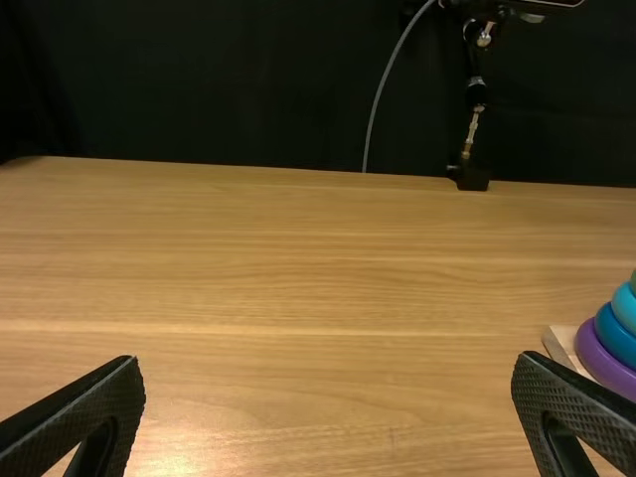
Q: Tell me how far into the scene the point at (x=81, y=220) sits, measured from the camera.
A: Estimated at 42.8 cm.
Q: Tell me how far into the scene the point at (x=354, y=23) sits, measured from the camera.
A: Estimated at 61.3 cm.
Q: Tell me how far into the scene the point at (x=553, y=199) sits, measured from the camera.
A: Estimated at 58.6 cm.
